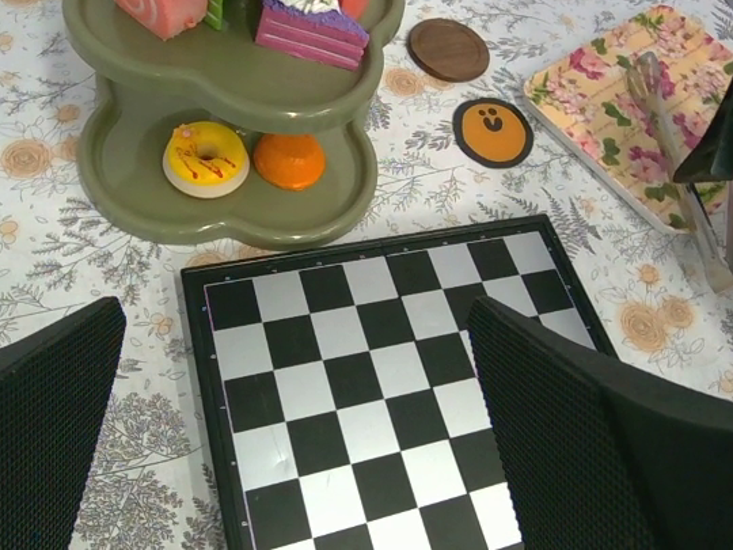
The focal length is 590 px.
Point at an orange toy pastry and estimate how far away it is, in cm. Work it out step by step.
Pixel: (289, 155)
Edges: (254, 162), (325, 162)
Apparent size = 325 - 254 = 71 px
True size ~ 6.0 cm
Distance from the camera = focal length * true size / apparent size = 590 * 6.0 / 71 = 49.9 cm
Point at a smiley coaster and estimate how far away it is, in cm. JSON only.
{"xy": [489, 125], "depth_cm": 57.6}
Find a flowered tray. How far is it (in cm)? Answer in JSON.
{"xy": [593, 116], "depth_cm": 60.6}
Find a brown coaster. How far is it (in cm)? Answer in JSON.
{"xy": [445, 46], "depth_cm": 62.0}
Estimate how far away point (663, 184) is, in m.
0.574
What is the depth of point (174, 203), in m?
0.466
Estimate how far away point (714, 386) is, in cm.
47.4
